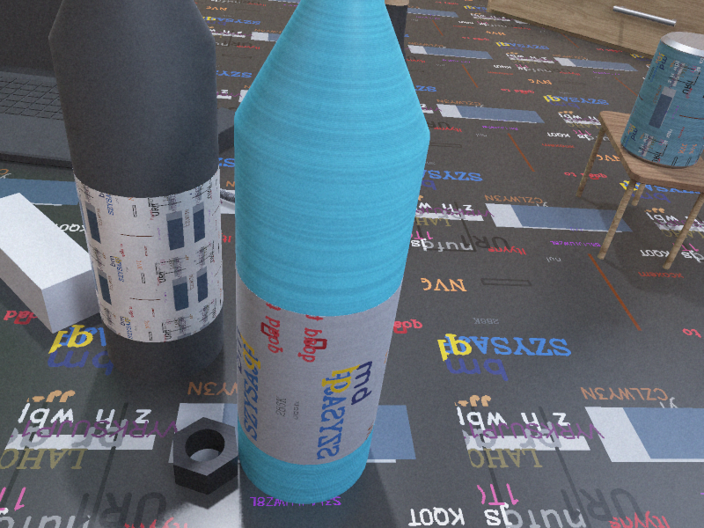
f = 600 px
est. distance the can located at (670, 106) to the nut located at (201, 440) (cm) = 49.2
closest to lens, the block located at (44, 266) or the nut located at (201, 440) = nut
distance camera to the can located at (670, 106) (cm) = 54.9
